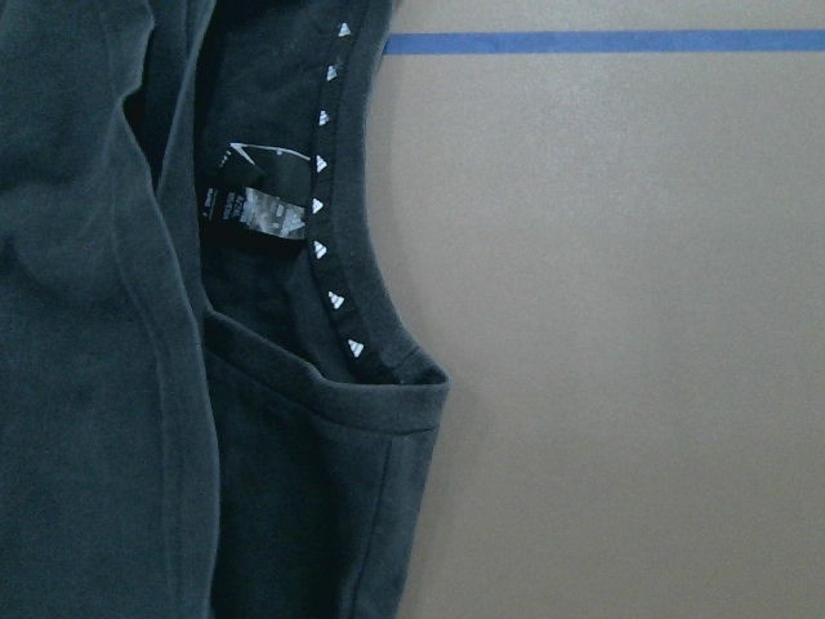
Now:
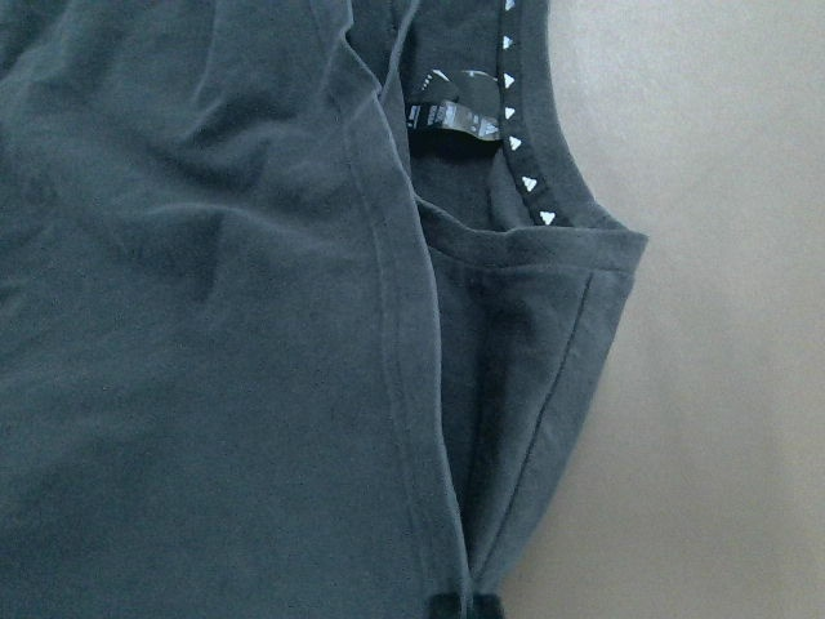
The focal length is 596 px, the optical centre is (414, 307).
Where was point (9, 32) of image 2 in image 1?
out of view
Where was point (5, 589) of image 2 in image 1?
out of view
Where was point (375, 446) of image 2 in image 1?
out of view
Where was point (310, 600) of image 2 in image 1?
out of view
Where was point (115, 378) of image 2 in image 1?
out of view
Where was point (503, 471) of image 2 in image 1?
out of view
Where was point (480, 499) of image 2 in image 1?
out of view
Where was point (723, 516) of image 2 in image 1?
out of view
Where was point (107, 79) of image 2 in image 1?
out of view
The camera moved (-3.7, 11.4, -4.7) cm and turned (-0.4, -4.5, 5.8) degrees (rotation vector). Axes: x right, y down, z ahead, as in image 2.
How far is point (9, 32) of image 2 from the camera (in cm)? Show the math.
Same point in image 1: out of view, so can't triangulate
Depth ≈ 30.0 cm
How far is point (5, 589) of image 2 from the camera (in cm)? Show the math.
Same point in image 1: out of view, so can't triangulate
Depth ≈ 23.0 cm
